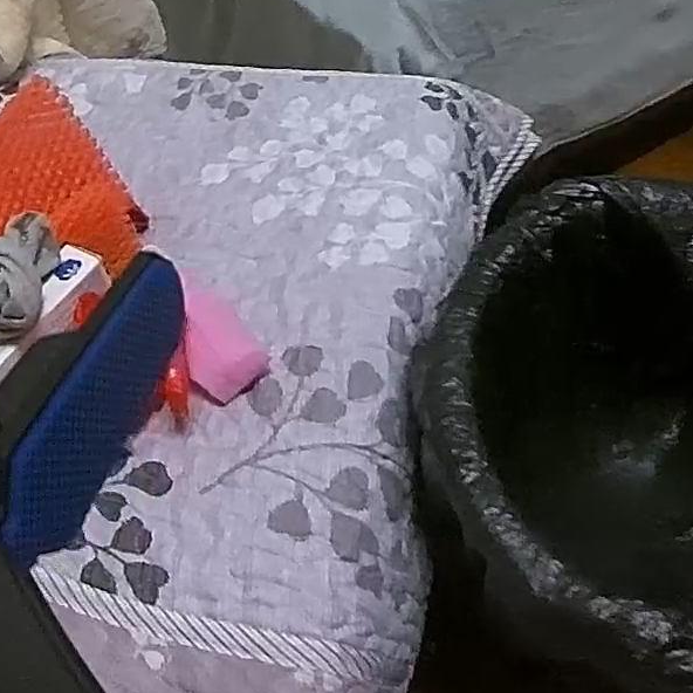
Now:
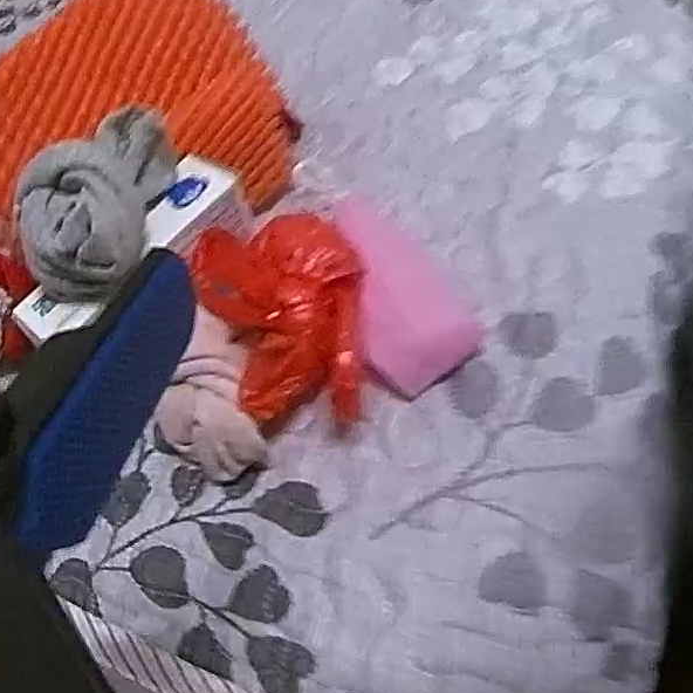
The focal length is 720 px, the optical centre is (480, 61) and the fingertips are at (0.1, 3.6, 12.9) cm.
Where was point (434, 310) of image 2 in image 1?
[236, 345]
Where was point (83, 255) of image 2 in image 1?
[5, 312]
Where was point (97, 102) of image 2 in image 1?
[2, 209]
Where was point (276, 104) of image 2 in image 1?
[127, 204]
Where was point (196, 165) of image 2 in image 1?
[72, 251]
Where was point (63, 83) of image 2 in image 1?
out of view
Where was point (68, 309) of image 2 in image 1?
out of view
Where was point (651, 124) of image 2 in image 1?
[402, 209]
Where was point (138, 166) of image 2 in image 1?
[35, 253]
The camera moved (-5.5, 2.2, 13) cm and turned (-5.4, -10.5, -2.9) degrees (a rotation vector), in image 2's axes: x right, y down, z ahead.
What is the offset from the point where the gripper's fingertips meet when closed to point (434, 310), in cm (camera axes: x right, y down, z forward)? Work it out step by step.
Same point in image 1: (236, 345)
Lens distortion: too large to triangulate
Depth by eye ≈ 25.2 cm
Right of the camera ≈ -1.7 cm
Down from the camera ≈ 9.1 cm
From the fingertips = (right, down, depth) - fingertips = (-1.7, 9.1, 25.2) - (0.1, 3.6, 12.9) = (-1.8, 5.5, 12.3) cm
Between the fingers? no
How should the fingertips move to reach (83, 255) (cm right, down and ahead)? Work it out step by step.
Same point in image 1: (5, 312)
Lens distortion: too large to triangulate
Depth by eye ≈ 20.0 cm
Right of the camera ≈ -12.8 cm
Down from the camera ≈ 6.3 cm
From the fingertips = (right, down, depth) - fingertips = (-12.8, 6.3, 20.0) - (0.1, 3.6, 12.9) = (-12.9, 2.7, 7.1) cm
Between the fingers? no
